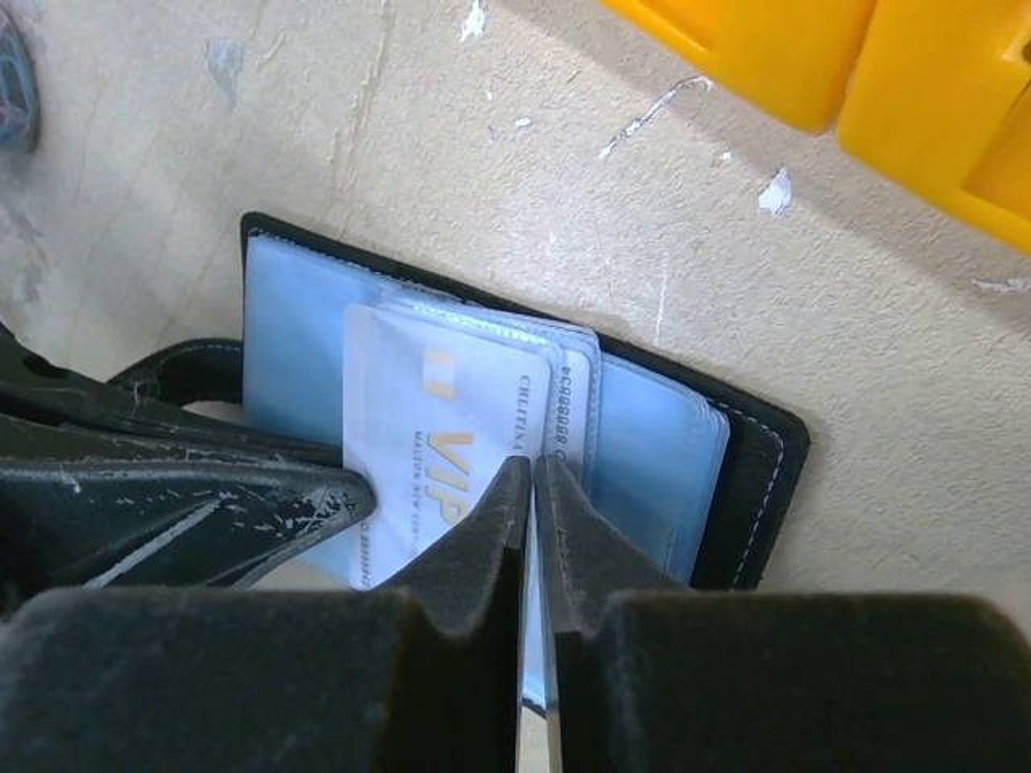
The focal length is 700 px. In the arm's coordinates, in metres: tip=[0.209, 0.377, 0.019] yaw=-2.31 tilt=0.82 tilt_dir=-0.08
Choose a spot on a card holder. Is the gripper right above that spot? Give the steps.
Card holder: at (767, 442)
Where the gripper would land: (561, 453)
Offset right in the image ≈ 0.046 m
Offset up in the image ≈ 0.013 m
Image right, in the arm's axes = (cos(yaw), sin(yaw)) = (cos(-2.31), sin(-2.31)) = (-0.674, -0.739)
Image up, in the arm's axes = (-sin(yaw), cos(yaw)) = (0.739, -0.674)
Move = offset right × image right + offset up × image up = 0.046 × (-0.674, -0.739) + 0.013 × (0.739, -0.674) = (-0.021, -0.043) m
Goal = tip + move = (0.209, 0.377) + (-0.021, -0.043) = (0.188, 0.334) m
Distance to move = √((-0.021)² + (-0.043)²) = 0.048 m
Lined up (within 0.02 m)? 0.048 ≥ 0.02, so no
